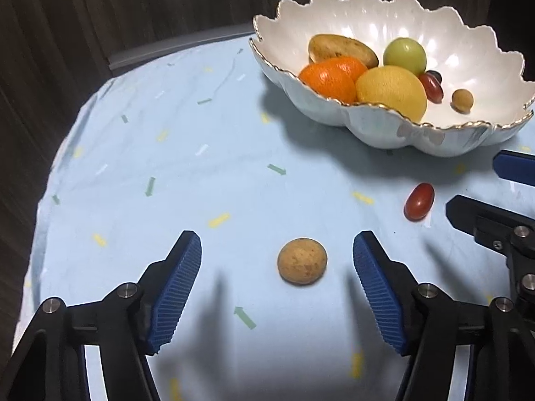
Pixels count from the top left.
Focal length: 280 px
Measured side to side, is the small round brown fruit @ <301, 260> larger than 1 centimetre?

yes

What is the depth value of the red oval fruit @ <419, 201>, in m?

0.167

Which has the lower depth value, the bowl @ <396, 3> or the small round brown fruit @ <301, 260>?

small round brown fruit

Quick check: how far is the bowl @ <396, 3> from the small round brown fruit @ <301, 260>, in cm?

34.7

